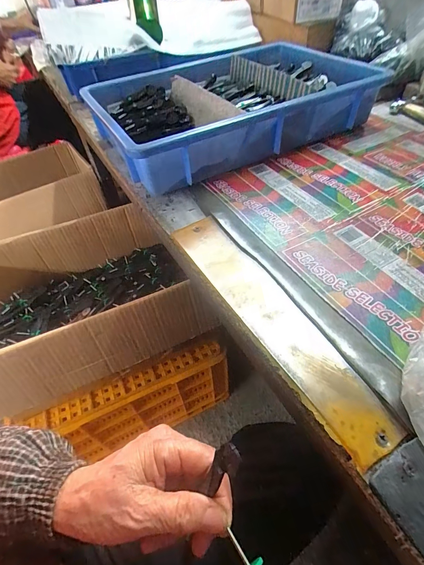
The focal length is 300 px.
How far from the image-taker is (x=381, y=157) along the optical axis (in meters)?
0.45

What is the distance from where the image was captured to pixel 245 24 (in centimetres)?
73.2

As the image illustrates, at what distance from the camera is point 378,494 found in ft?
0.59

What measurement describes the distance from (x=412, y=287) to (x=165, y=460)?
267 mm

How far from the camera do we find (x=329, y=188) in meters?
0.40

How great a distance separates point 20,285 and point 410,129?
0.83 m

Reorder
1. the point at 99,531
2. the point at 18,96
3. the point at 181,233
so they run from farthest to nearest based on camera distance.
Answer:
the point at 18,96 → the point at 181,233 → the point at 99,531

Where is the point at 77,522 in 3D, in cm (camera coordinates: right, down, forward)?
(-8.6, 15.2, 19.0)

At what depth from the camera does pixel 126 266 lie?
65.4cm

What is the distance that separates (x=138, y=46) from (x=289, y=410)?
83.1cm

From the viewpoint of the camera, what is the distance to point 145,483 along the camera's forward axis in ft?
0.66

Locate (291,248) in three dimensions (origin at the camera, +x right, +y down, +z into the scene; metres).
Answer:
(0.088, -0.037, 0.331)

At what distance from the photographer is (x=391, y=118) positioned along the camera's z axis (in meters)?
0.54

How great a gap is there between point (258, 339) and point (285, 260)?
104mm

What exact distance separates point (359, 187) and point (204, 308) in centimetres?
29.5

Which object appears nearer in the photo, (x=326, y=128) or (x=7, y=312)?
(x=326, y=128)

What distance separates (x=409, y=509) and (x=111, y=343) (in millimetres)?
422

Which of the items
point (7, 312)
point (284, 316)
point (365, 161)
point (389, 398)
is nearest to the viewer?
point (389, 398)

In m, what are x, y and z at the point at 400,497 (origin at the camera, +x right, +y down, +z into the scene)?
(0.112, 0.128, 0.178)

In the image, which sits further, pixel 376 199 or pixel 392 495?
pixel 376 199

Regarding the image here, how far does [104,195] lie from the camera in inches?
34.60

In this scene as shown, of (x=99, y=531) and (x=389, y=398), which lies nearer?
(x=99, y=531)

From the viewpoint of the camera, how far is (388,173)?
421 millimetres
